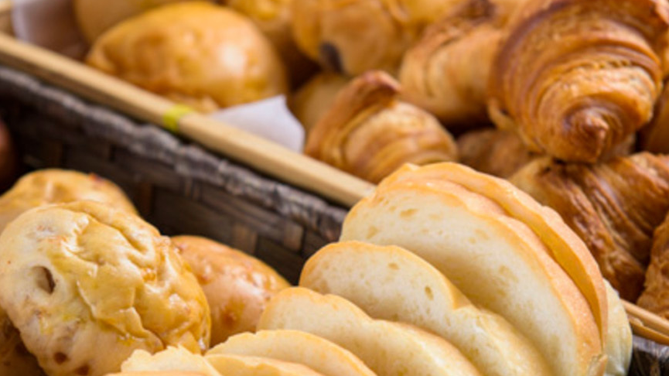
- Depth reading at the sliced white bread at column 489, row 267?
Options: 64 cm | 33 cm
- 64 cm
